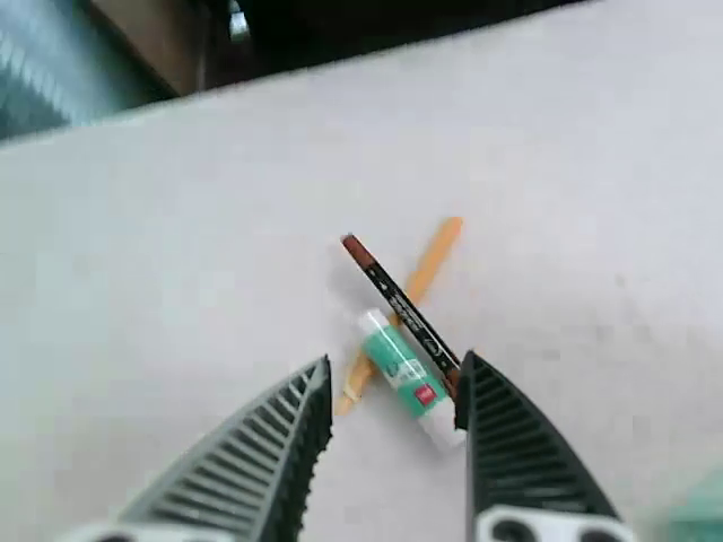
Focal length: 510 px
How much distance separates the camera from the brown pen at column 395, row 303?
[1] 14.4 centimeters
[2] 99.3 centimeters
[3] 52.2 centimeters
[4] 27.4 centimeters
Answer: [4] 27.4 centimeters
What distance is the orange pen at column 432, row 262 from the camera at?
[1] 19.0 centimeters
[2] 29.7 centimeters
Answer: [2] 29.7 centimeters
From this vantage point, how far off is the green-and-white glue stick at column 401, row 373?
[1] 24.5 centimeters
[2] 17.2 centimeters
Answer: [1] 24.5 centimeters
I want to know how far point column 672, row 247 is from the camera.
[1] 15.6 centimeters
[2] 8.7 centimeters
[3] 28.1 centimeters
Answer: [3] 28.1 centimeters
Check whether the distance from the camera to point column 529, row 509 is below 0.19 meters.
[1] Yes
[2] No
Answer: [1] Yes
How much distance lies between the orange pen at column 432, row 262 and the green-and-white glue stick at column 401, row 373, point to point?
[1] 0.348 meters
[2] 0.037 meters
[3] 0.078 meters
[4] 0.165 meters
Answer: [3] 0.078 meters
